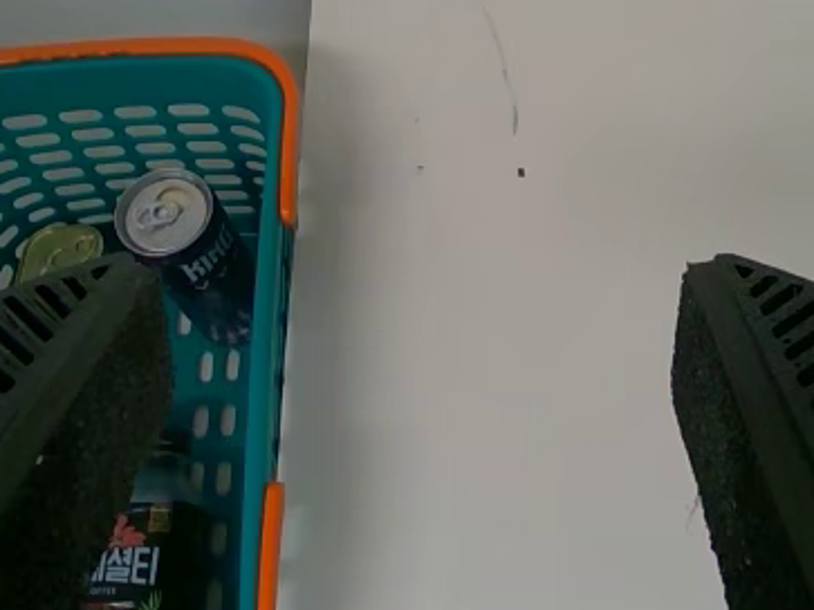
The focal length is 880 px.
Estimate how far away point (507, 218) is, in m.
0.49
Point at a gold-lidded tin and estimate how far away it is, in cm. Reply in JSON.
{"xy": [57, 247], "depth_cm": 59.8}
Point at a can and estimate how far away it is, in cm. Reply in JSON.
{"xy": [171, 223], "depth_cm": 48.1}
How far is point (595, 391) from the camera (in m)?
0.45
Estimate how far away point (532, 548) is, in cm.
41.3
